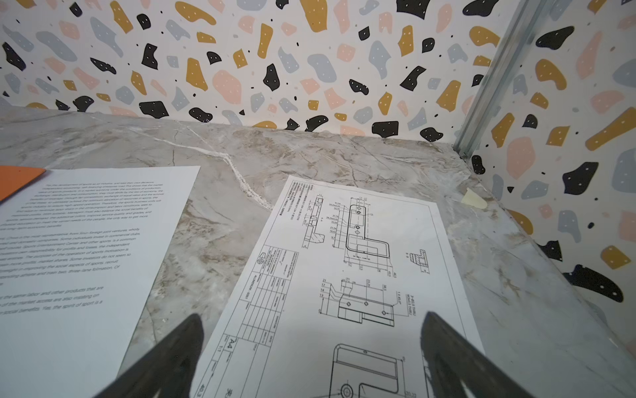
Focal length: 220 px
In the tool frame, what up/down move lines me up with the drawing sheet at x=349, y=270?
Shift 7.1cm down.

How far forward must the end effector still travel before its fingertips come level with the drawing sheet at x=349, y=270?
About 10.3cm.

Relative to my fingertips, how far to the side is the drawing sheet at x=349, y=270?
From here, 3.8cm right.

